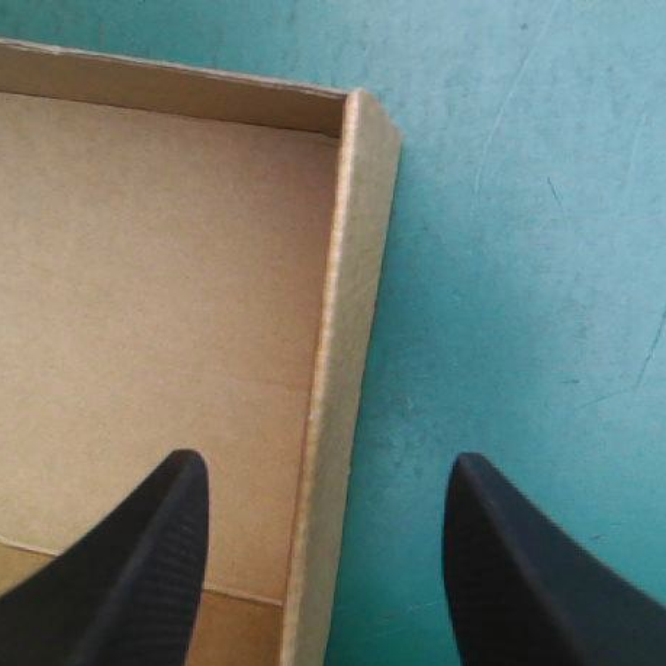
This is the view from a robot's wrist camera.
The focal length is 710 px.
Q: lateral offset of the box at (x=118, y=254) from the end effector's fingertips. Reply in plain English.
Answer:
Close to 7.6 cm to the left.
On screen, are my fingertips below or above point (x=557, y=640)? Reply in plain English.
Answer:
In the image, the fingertips are above point (x=557, y=640).
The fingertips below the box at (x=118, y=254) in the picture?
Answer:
Yes.
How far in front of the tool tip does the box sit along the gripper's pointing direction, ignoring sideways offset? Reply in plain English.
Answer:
15.4 cm more.
